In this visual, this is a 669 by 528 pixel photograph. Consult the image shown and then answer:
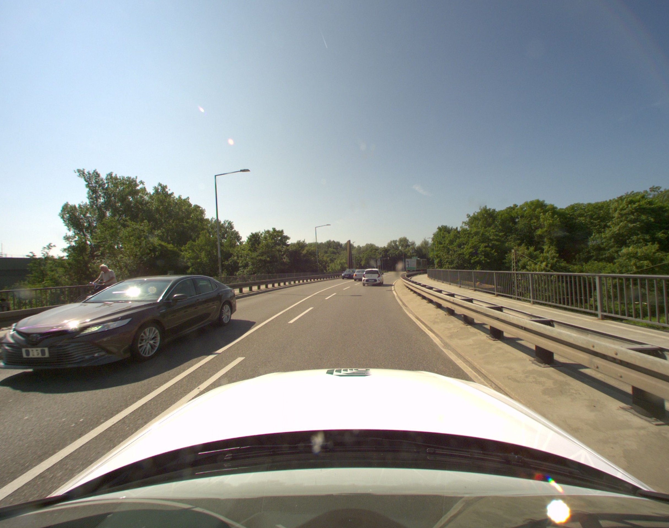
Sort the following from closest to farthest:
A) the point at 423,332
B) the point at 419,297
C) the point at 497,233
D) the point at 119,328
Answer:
the point at 119,328 < the point at 423,332 < the point at 419,297 < the point at 497,233

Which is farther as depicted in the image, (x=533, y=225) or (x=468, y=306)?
(x=533, y=225)

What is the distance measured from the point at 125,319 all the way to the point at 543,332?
255 inches

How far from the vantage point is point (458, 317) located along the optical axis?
7.07 meters

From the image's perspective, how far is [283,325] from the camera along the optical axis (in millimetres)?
7577

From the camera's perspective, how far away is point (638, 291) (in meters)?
4.77

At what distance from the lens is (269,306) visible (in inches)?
457

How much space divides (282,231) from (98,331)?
142 ft

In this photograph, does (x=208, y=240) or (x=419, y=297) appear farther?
(x=208, y=240)

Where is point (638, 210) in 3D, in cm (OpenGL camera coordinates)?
(5977, 1030, -5031)

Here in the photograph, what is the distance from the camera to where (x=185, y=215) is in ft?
219

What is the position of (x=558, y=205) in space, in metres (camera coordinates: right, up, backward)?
(53.76, 13.76, -62.02)

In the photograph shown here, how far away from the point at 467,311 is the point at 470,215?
255 feet

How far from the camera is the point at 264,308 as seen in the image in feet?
36.3

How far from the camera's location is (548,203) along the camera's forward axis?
6297 cm

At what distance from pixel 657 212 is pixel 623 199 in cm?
1182

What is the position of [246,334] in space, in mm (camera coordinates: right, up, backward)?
(-2156, -1709, -6643)

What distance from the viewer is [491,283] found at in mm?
10790

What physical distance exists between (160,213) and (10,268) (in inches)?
2023

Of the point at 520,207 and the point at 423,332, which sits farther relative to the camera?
the point at 520,207

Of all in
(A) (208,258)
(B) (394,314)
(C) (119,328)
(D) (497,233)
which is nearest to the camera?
(C) (119,328)

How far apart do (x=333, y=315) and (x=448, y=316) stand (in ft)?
11.8

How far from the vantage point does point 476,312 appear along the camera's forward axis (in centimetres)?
517
